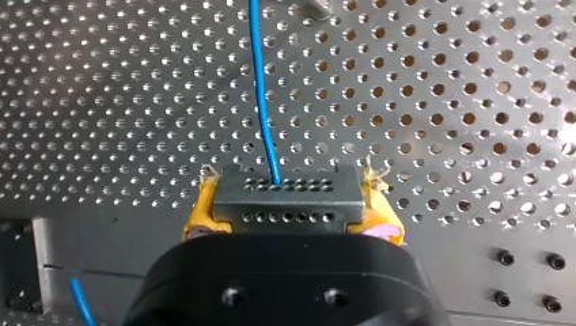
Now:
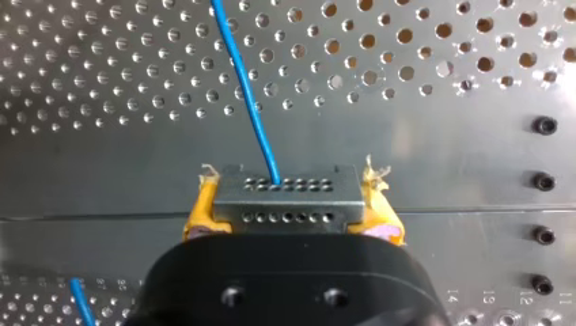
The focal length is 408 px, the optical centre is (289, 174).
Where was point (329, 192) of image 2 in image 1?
on the gripper
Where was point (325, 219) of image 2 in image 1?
moved
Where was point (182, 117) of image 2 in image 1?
hidden
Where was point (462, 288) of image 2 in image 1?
out of view
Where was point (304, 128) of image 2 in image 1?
hidden
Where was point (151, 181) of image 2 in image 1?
hidden
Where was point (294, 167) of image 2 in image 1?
hidden
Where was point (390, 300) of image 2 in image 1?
on the gripper
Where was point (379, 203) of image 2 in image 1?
on the gripper
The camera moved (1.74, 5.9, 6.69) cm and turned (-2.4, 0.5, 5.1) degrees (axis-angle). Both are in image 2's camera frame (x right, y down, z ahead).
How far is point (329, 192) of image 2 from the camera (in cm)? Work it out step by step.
Same point in image 1: it moves with the camera, so can't triangulate
Depth ≈ 11.8 cm
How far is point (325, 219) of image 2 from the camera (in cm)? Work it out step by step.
Same point in image 1: it moved, so can't triangulate
Depth ≈ 11.6 cm
